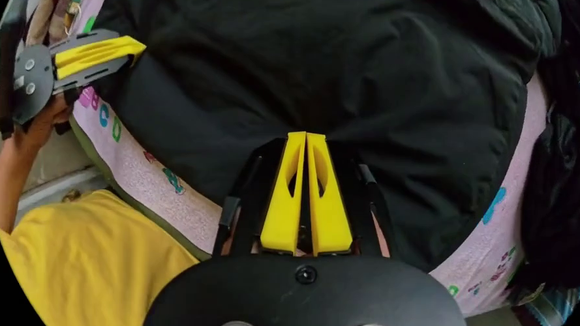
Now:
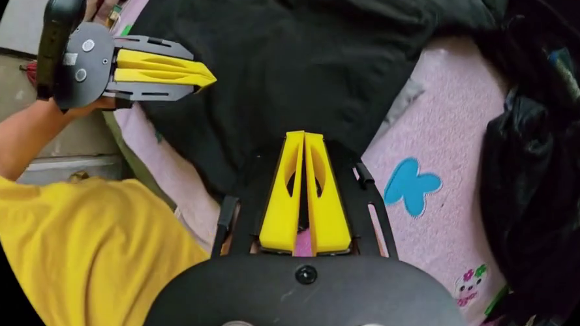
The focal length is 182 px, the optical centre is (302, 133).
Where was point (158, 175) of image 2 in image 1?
[194, 233]
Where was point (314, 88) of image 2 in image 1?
[460, 131]
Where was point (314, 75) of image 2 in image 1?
[460, 114]
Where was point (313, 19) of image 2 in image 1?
[444, 25]
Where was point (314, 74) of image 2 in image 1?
[459, 112]
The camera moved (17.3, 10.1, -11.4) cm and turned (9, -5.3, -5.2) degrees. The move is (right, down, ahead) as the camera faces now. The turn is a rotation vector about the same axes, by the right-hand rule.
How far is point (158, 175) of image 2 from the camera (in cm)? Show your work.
In image 1: (194, 233)
Lens distortion: too large to triangulate
Estimated depth ≈ 37.0 cm
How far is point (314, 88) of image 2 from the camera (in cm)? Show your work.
In image 1: (460, 131)
Lens distortion: too large to triangulate
Estimated depth ≈ 25.2 cm
